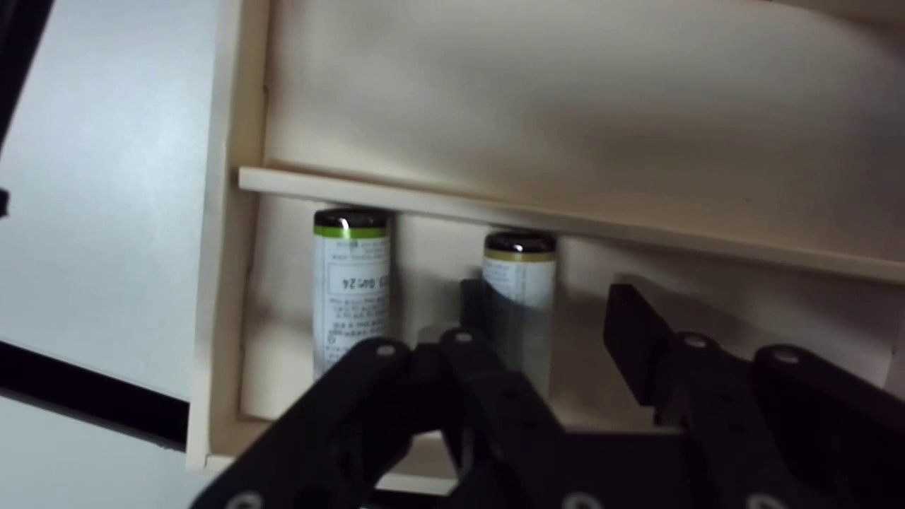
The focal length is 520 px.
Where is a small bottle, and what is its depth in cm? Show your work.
Pixel: (350, 306)
Edge pixels: (314, 294), (389, 294)
Apparent size = 389 − 314 = 75 px
Physical size ≈ 2.3 cm
Distance from the camera = focal length × physical size ÷ apparent size = 520 × 2.3 ÷ 75 = 15.9 cm
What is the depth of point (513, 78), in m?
0.174
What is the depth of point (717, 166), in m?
0.186
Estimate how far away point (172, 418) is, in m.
0.188
